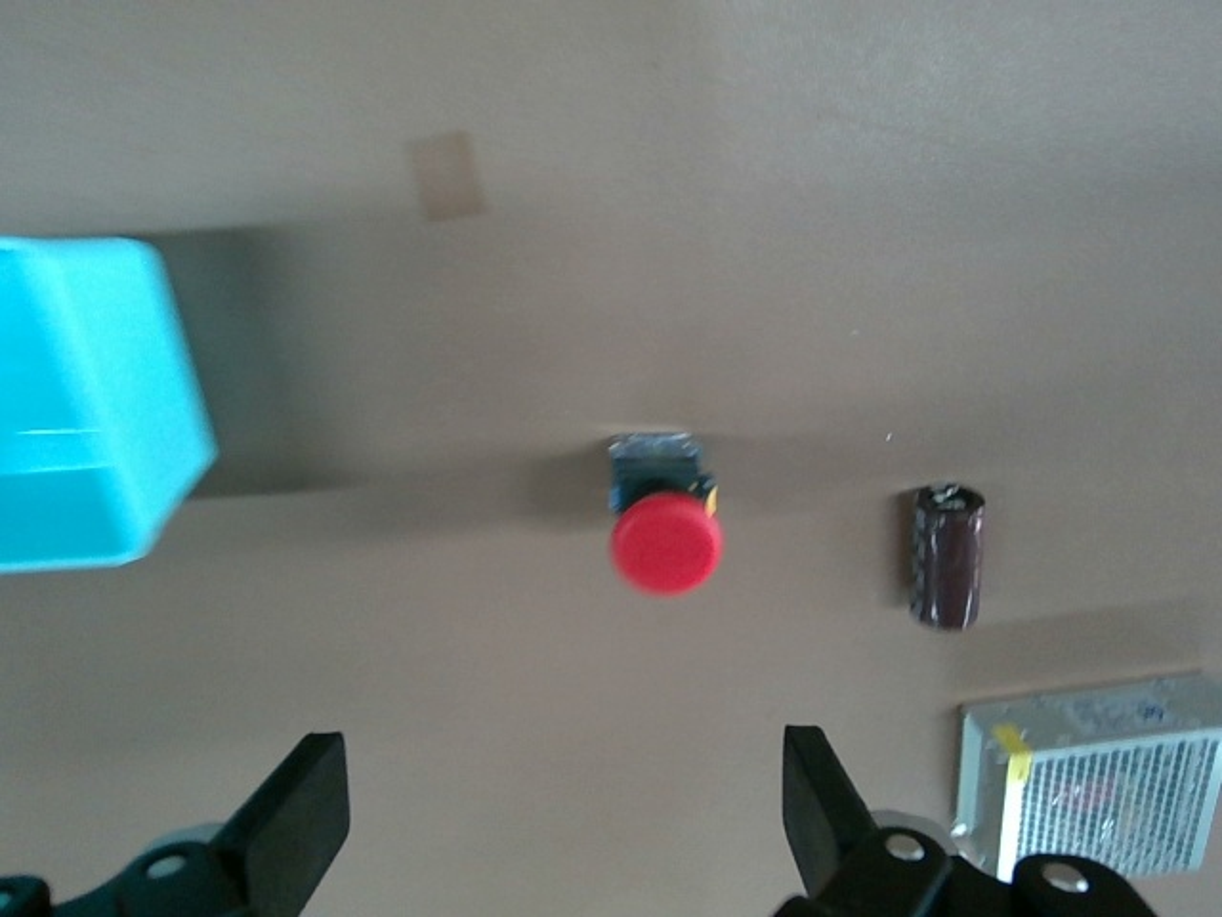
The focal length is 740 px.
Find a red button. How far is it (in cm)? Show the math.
Pixel: (663, 539)
Edges: (611, 543), (722, 543)
Apparent span = 722 - 611 = 111 px
Actual span ≈ 3.8 cm
Depth = focal length · actual span / apparent span = 740 · 3.8 / 111 = 25.3 cm
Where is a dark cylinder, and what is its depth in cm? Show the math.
Pixel: (948, 524)
Edges: (943, 629), (950, 484)
Apparent span = √((950 - 943)² + (629 - 484)²) = 145 px
Actual span ≈ 6.5 cm
Depth = focal length · actual span / apparent span = 740 · 6.5 / 145 = 33.2 cm
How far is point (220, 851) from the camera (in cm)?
11.1
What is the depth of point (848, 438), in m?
0.322
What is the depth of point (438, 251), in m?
0.284
